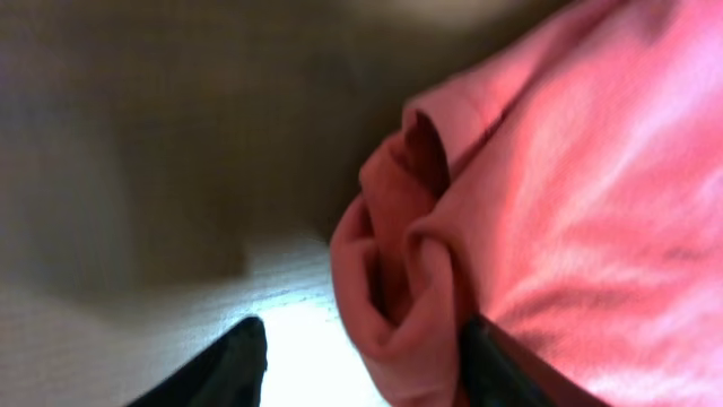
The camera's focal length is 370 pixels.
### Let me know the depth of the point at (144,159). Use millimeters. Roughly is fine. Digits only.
98

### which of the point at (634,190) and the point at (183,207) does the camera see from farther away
point at (634,190)

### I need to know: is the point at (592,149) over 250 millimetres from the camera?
No

